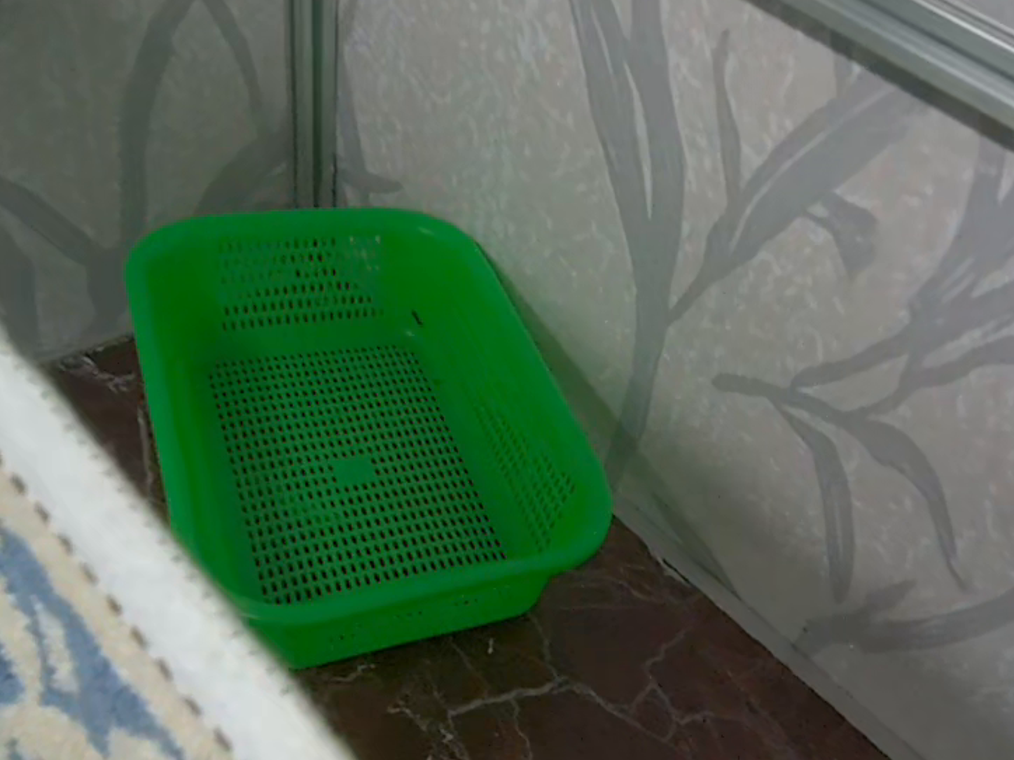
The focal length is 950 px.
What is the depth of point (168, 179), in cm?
80.9
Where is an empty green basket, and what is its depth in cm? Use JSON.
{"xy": [350, 423], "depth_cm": 74.6}
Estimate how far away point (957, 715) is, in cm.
64.6
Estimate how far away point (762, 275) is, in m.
0.615
